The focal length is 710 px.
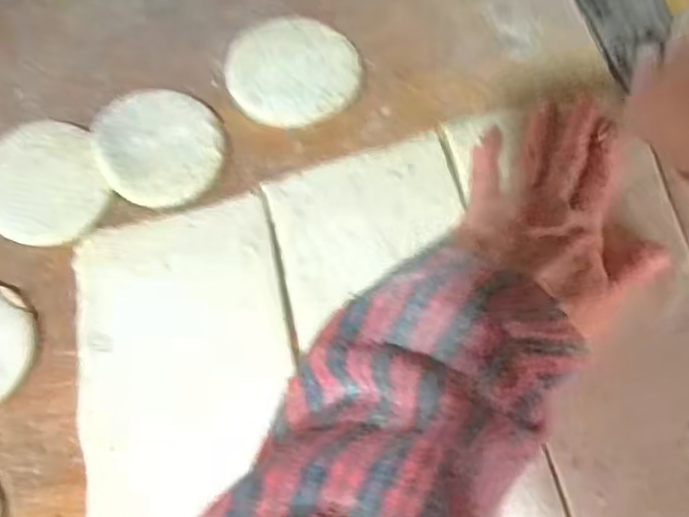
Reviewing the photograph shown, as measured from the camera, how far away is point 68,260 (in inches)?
16.03

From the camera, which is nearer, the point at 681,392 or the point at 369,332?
the point at 369,332

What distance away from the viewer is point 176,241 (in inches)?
15.69

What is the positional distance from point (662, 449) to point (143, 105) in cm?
34.4

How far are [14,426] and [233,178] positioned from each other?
18.0 centimetres

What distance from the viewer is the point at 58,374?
0.39 m

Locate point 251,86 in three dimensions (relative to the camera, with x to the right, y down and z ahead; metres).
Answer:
(-0.056, -0.104, 0.427)

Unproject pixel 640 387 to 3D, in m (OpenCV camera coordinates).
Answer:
(0.152, 0.066, 0.363)

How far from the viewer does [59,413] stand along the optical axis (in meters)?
0.39

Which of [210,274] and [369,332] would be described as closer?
[369,332]

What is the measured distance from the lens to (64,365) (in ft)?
1.29

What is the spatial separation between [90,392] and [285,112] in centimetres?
19.3

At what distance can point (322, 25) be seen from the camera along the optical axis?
0.44 metres

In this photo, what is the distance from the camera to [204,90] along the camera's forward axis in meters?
0.43

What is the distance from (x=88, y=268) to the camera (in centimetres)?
39.7

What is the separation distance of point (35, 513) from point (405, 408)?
0.765ft

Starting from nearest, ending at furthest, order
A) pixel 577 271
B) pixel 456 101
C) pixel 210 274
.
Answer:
pixel 577 271 < pixel 210 274 < pixel 456 101

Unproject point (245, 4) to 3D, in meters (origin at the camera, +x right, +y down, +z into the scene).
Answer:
(-0.064, -0.165, 0.457)

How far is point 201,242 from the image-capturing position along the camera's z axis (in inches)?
15.69

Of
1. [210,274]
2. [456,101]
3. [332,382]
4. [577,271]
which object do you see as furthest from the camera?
[456,101]

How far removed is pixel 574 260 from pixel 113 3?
0.34 m

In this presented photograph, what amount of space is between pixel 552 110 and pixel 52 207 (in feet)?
0.96

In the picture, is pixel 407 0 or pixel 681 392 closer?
pixel 681 392
